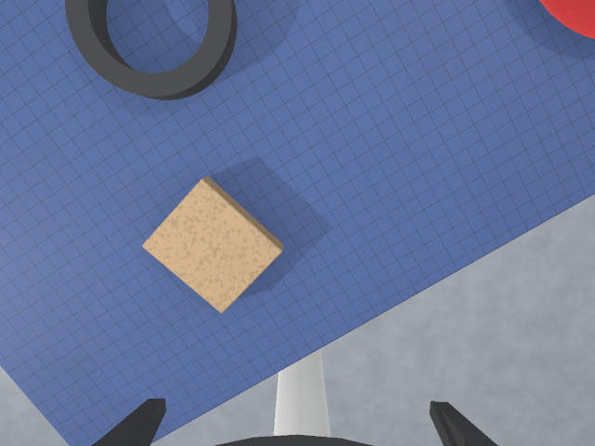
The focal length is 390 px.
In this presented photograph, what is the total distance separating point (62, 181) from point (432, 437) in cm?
118.7

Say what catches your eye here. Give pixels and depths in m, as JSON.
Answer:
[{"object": "box", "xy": [213, 244], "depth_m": 0.279}]

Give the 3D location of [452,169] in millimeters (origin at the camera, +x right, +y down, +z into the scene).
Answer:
(116, -40, 289)

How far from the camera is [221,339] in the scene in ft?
1.039

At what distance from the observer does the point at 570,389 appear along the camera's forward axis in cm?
108.1

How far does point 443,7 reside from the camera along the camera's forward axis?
0.266m

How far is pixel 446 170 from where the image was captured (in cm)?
28.9

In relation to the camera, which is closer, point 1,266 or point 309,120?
point 309,120

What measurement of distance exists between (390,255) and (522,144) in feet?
0.415

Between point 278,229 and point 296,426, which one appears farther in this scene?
point 296,426

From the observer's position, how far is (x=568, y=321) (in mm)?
1038

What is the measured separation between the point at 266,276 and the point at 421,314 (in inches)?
32.86

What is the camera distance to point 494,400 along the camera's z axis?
108.6 cm

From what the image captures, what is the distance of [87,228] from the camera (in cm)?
29.7

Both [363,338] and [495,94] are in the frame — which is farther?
[363,338]

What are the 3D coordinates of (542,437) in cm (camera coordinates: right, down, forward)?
(70.3, 61.5, 111.2)

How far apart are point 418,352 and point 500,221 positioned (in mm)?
856

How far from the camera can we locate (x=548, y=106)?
28.0cm
